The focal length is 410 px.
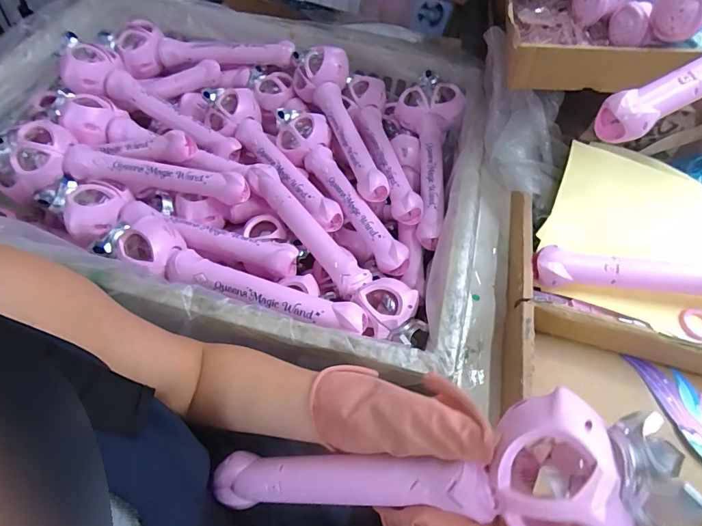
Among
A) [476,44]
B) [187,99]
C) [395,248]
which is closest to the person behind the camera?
[395,248]

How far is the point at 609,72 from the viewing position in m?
0.496

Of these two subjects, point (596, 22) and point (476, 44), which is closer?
point (596, 22)

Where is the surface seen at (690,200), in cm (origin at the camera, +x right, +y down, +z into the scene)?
(45.1, -8.3, 55.7)

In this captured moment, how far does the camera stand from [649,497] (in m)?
0.218

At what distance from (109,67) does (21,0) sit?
1.419 metres

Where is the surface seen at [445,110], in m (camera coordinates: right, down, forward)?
(0.168, -0.273, 0.736)

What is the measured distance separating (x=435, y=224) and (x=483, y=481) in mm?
406

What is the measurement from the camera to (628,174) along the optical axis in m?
0.565

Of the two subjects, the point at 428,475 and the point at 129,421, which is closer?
the point at 129,421

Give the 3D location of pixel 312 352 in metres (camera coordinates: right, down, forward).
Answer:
(-0.044, 0.100, 0.455)

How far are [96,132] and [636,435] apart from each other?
766mm

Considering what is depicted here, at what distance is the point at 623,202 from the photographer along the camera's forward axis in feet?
1.827

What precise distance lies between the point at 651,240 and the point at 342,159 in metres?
0.497

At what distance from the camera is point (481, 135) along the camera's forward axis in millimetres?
620

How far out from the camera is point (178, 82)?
76.2 cm

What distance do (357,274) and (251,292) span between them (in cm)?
14.1

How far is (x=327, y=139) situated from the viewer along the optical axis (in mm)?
729

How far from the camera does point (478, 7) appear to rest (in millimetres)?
817

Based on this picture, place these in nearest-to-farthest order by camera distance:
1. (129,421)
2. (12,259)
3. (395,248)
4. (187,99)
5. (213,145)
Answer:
(12,259) < (129,421) < (395,248) < (213,145) < (187,99)

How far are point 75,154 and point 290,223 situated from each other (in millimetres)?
326

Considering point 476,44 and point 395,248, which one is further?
point 476,44

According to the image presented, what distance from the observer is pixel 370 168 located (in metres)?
0.639
